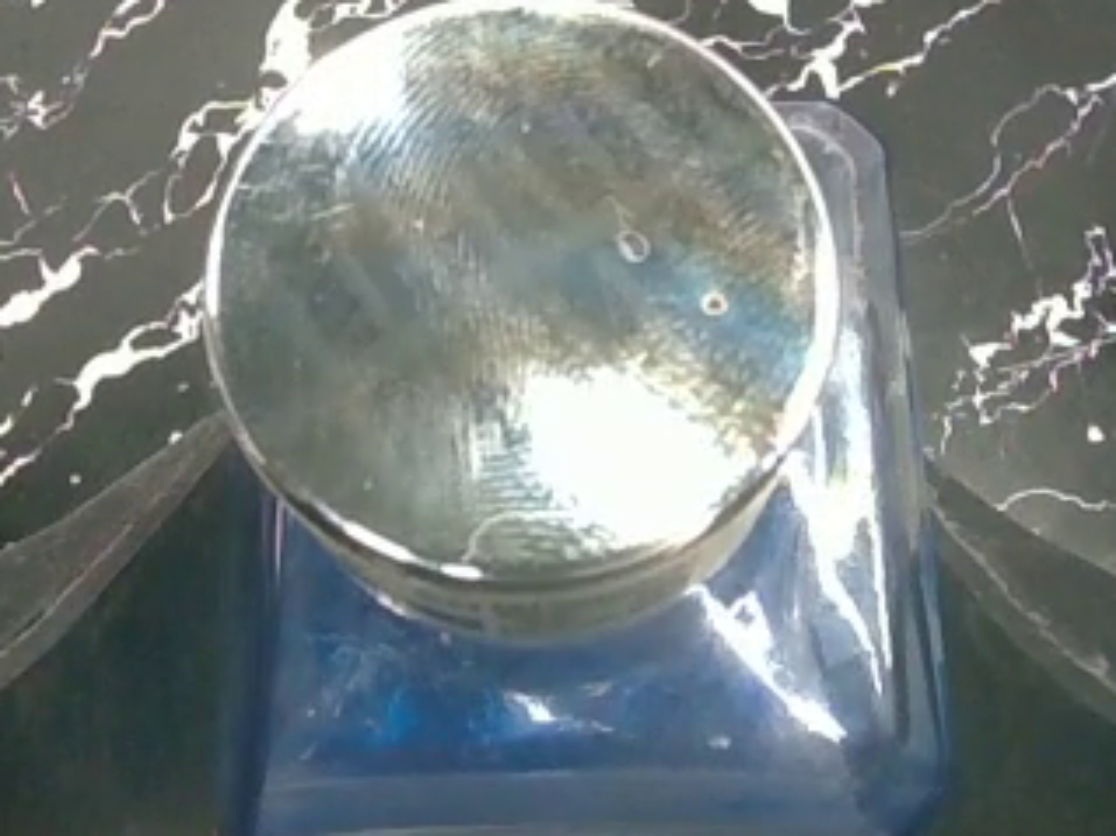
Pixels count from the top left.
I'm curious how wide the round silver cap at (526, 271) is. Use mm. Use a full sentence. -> Width-wise, the round silver cap at (526, 271) comes in at 46 mm.
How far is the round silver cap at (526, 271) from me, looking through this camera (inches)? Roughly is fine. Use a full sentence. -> From the lens, the round silver cap at (526, 271) is about 4 in away.
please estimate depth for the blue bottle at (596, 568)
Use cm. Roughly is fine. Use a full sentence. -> The z-distance from the camera to the blue bottle at (596, 568) is 9 cm.
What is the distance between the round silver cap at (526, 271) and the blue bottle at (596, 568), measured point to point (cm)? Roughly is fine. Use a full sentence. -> As the crow flies, the round silver cap at (526, 271) to the blue bottle at (596, 568) is 2 cm.
